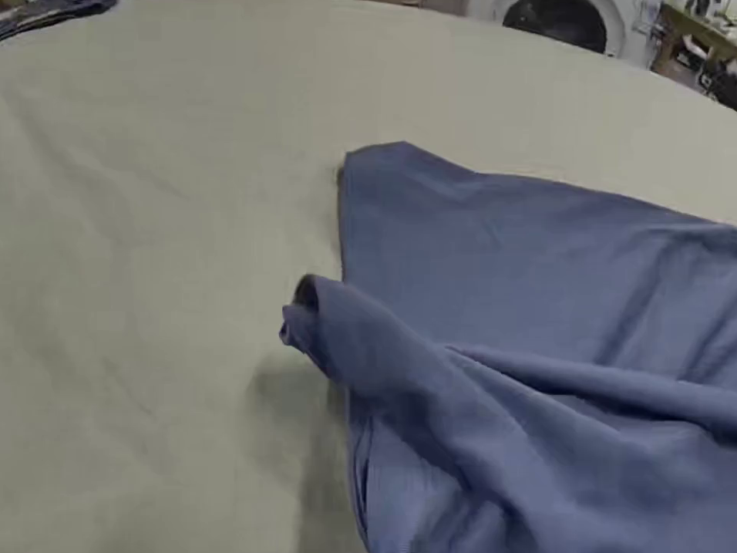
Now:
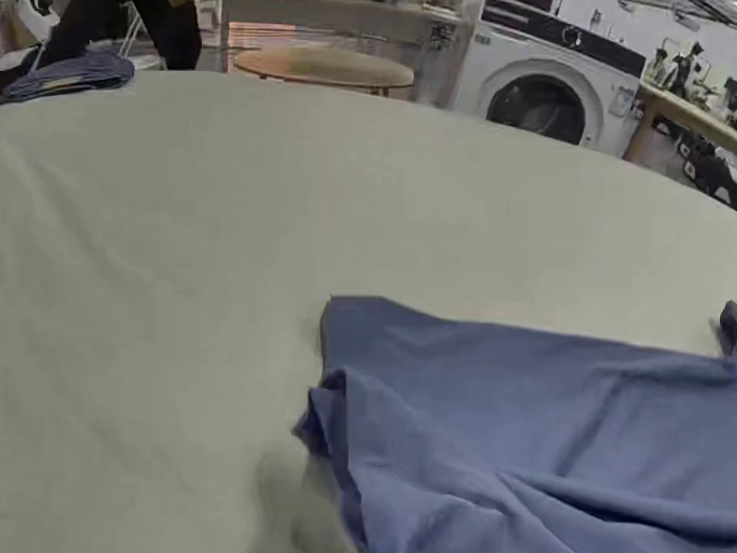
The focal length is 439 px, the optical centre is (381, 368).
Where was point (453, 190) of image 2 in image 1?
[475, 83]
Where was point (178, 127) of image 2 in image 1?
[164, 39]
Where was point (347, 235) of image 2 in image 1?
[356, 122]
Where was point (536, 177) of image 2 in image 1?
[564, 77]
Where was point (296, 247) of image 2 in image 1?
[296, 134]
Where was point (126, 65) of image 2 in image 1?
out of view
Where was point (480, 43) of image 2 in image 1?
out of view
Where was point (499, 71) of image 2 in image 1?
out of view
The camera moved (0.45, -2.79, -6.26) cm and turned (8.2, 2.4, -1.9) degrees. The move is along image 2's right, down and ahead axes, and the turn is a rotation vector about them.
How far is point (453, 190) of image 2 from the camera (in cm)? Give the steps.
In image 1: (475, 83)
Lens distortion: too large to triangulate
Depth by eye ≈ 54.7 cm
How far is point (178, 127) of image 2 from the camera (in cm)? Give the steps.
In image 1: (164, 39)
Lens distortion: too large to triangulate
Depth by eye ≈ 53.4 cm
